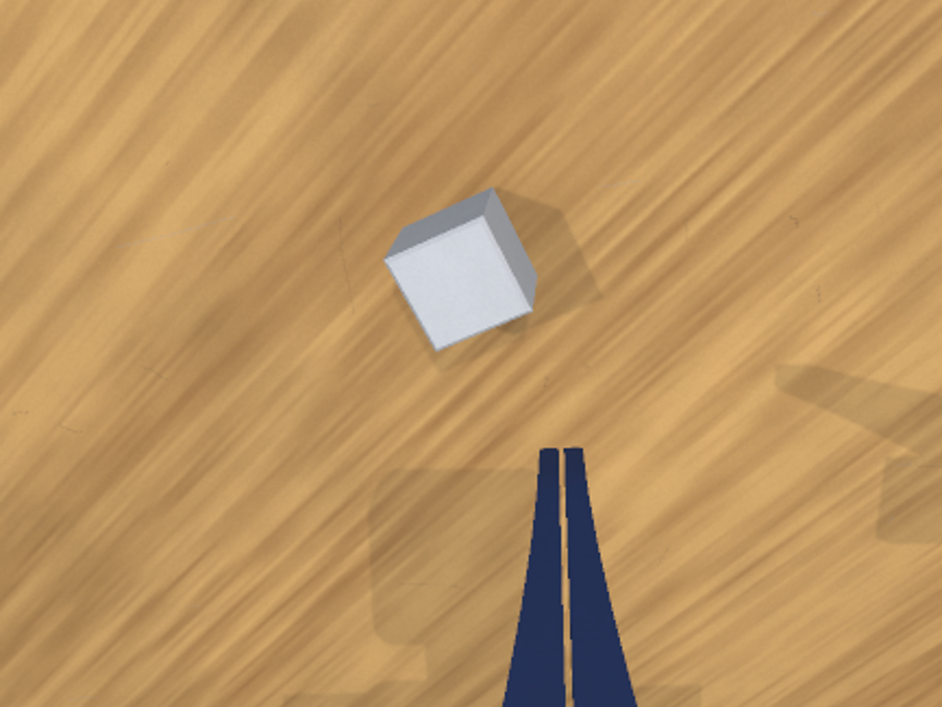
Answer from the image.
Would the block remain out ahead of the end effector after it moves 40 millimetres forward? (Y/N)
Y

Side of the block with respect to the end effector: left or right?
left

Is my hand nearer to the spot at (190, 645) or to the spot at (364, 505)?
spot at (364, 505)

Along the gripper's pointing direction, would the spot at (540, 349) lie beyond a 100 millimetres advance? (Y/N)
N

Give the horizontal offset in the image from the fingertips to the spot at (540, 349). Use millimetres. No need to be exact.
4 to the left

